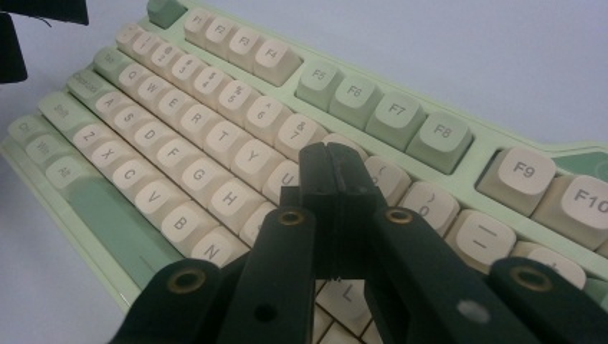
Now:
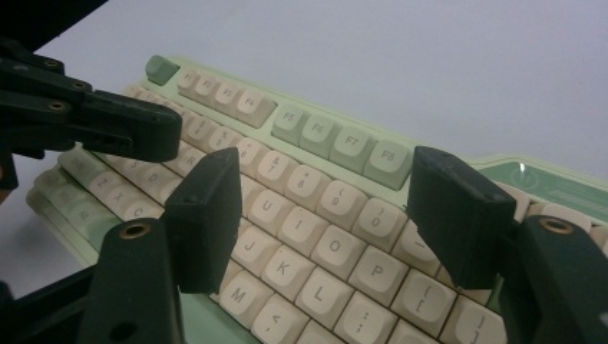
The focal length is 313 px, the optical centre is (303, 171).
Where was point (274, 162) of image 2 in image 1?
[299, 128]
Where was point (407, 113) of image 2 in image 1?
[451, 87]
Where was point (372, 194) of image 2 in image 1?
[417, 176]
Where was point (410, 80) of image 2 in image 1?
[456, 49]
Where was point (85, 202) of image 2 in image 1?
[67, 157]
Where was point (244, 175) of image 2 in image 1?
[260, 141]
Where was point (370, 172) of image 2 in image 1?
[416, 150]
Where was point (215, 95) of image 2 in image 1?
[229, 43]
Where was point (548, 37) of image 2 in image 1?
out of view
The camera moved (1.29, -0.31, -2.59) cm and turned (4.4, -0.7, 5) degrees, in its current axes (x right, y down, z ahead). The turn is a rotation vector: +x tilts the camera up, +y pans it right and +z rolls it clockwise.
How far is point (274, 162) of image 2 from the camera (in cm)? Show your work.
Match in image 1: (299, 128)
Lens distortion: small
Without the rotation = (299, 128) rotated by (-4.4, 0.7, -5) degrees = (300, 153)
Parallax in x = 300 − 274 = 26 px
Pixels from centre = 300 − 303 = -3 px
Depth = (focal length × move right − pixels from centre × move ahead) ÷ parallax = (313 × 1.29 − (-3) × (-2.59)) ÷ 26 = (403.77 − 7.77) ÷ 26 = 396 ÷ 26 = 15.2 cm
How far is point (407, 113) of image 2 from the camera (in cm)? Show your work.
Match in image 1: (451, 87)
Lens distortion: small
Without the rotation = (451, 87) rotated by (-4.4, 0.7, -5) degrees = (446, 99)
Parallax in x = 446 − 407 = 39 px
Pixels from centre = 446 − 303 = 143 px
Depth = (focal length × move right − pixels from centre × move ahead) ÷ parallax = (313 × 1.29 − 143 × (-2.59)) ÷ 39 = (403.77 − (-370.37)) ÷ 39 = 774.14 ÷ 39 = 19.8 cm
